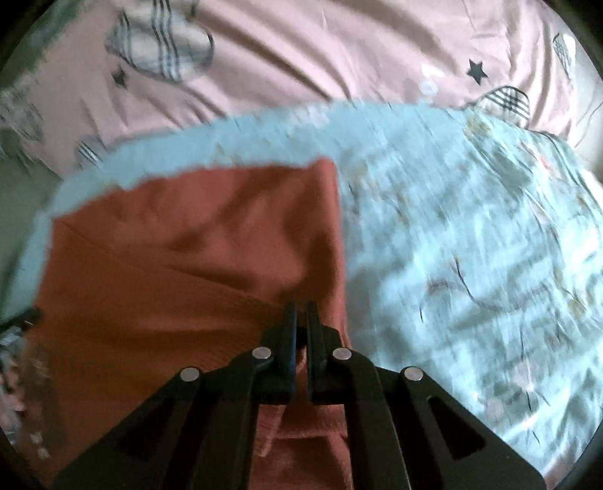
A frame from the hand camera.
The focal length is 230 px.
- Estimate, in the real 3D scene, the distance from the spot at (266,192) to the spot at (476,389). Tell me briefly.
- Estimated: 21.9 centimetres.
- The spot at (407,252) is how far from the camera? Tell me briefly.
- About 15.7 centimetres.
- quick check: the spot at (433,352) or the spot at (266,192) closer to cam? Answer in a sentence.
- It looks like the spot at (433,352) is nearer.
